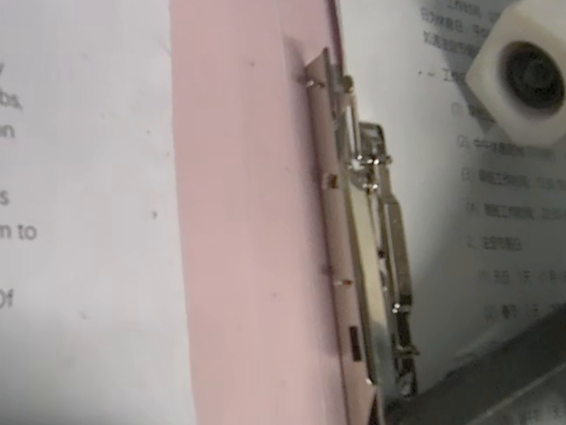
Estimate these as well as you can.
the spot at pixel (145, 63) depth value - 121 mm
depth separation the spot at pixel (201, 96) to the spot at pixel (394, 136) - 44 mm
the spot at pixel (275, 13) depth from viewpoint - 155 mm
